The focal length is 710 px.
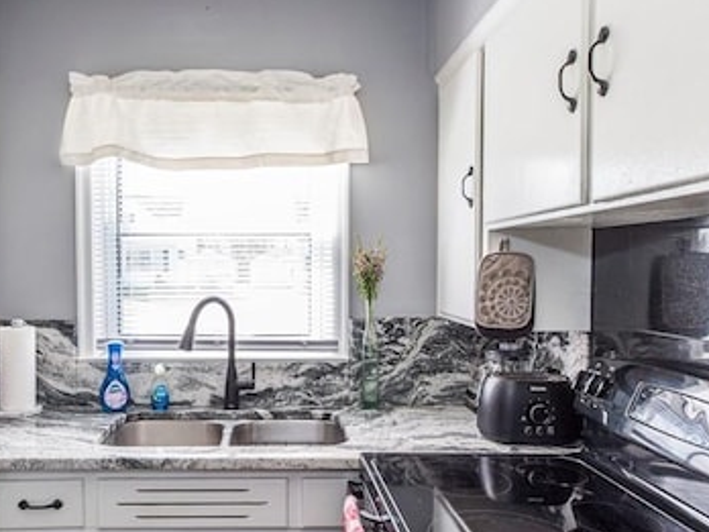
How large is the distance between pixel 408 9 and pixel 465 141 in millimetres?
694

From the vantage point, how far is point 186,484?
6.17 feet

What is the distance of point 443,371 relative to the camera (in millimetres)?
2581

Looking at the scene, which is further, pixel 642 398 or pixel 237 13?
pixel 237 13

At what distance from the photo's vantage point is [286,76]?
8.23 ft

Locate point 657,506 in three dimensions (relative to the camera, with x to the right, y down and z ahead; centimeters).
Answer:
(61, 49, 151)

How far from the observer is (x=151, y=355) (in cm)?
251

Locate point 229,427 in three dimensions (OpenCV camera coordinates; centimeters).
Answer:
(-42, 54, 234)

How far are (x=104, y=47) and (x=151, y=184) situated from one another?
51 centimetres

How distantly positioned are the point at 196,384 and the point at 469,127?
4.15 feet

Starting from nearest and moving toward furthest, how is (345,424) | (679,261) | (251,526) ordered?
(679,261) < (251,526) < (345,424)

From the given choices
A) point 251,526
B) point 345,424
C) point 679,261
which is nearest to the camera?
point 679,261

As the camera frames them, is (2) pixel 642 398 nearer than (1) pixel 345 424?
Yes

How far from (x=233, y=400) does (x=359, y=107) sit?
1.12 m

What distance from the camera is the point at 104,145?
2429mm

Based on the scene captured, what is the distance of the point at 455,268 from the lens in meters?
2.29

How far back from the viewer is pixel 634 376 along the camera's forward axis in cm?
167

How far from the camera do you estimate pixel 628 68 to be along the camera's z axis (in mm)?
1228

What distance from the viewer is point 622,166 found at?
1250 millimetres

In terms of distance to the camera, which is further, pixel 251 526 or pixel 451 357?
pixel 451 357

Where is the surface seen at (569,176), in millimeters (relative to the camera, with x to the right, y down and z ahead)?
(409, -172, 1449)

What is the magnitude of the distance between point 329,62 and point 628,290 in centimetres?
132

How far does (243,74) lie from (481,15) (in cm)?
88
